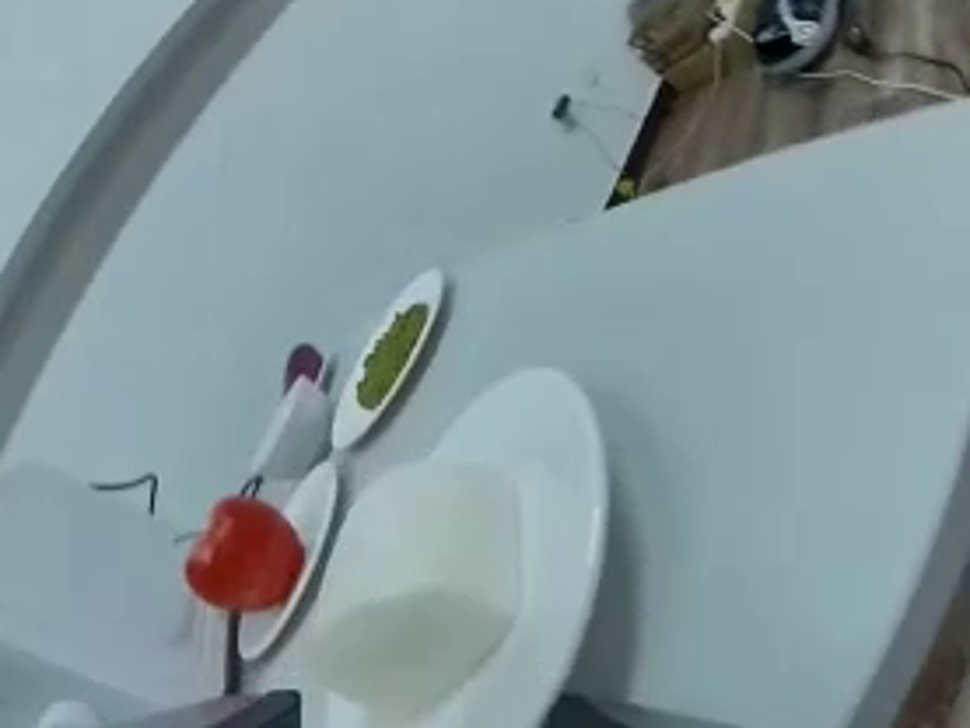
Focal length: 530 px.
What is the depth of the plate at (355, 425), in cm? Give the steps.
Physical size ≈ 15.2 cm
Edge pixels: (338, 449), (437, 272)
Size in the image = √((437 − 338)² + (449 − 272)²) = 203 px
Distance from the camera = focal length × physical size ÷ size in the image = 530 × 15.2 ÷ 203 = 39.7 cm
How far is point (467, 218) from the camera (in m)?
1.517
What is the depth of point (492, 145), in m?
1.521
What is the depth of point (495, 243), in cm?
155.4
